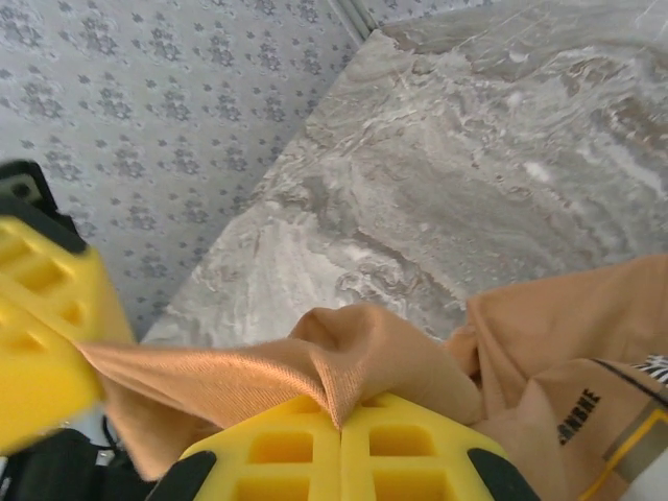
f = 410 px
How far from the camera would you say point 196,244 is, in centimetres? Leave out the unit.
72.1
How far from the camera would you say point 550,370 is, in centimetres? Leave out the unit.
23.8
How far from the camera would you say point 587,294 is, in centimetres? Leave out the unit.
26.7
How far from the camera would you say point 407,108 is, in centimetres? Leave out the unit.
54.0
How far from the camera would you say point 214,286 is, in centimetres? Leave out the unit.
59.5
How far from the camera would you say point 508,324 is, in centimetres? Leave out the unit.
28.0
